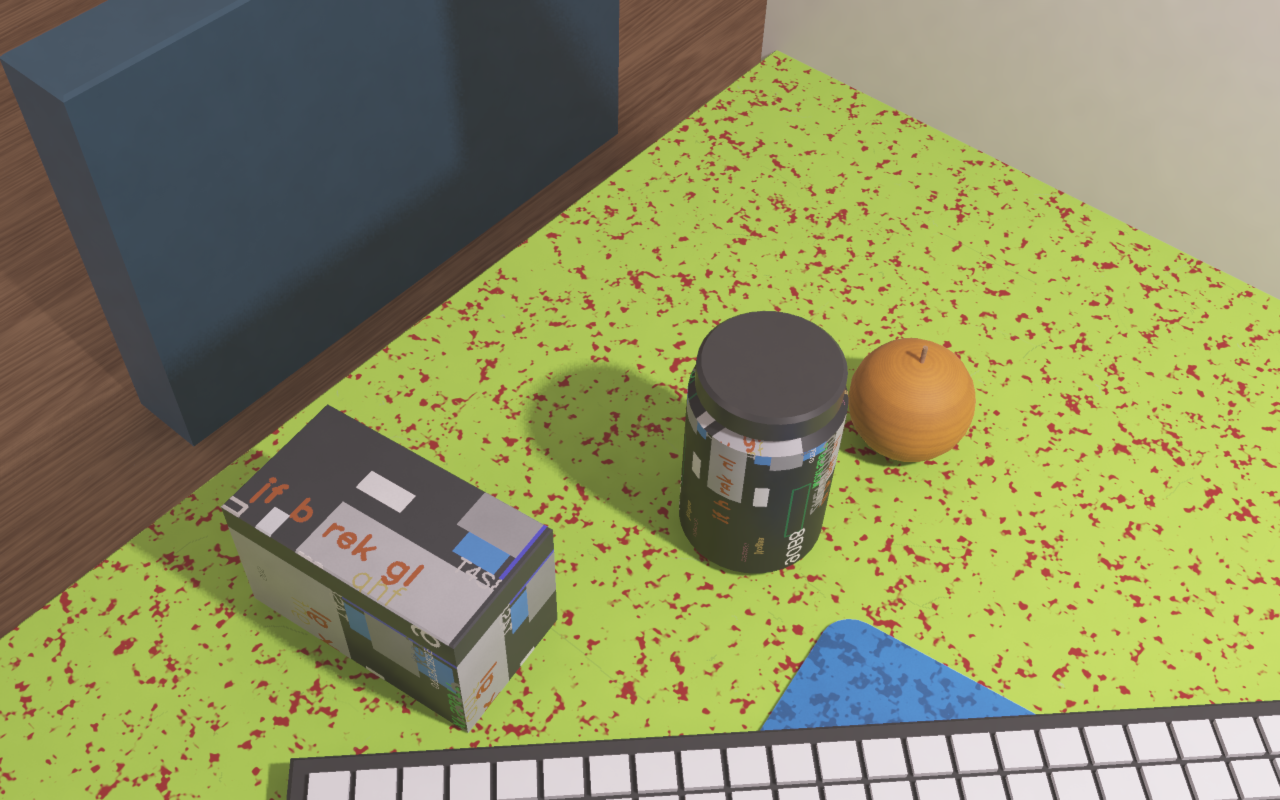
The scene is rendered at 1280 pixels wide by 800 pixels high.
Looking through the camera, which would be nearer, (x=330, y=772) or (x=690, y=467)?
(x=330, y=772)

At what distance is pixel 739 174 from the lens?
0.823m

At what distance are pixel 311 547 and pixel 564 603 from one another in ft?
0.417

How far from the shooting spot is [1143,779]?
0.560 m

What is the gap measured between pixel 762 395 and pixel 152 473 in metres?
1.176

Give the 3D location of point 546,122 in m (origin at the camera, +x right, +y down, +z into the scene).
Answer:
(-0.125, -0.370, 1.804)

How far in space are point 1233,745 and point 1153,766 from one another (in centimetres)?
3.7

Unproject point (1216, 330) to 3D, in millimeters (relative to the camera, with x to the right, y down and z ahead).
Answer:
(318, -38, 747)

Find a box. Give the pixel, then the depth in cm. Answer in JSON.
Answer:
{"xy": [396, 563], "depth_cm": 55.2}

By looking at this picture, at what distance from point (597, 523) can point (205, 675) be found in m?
0.191

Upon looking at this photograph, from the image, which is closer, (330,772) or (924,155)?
(330,772)

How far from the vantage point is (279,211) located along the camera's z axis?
1.488 m

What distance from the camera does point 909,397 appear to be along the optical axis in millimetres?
643

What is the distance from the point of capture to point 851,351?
2.400 feet

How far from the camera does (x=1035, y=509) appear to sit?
2.188 feet

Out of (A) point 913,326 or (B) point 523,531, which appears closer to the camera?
(B) point 523,531

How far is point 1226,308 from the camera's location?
2.487 feet

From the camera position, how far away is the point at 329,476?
0.579 metres
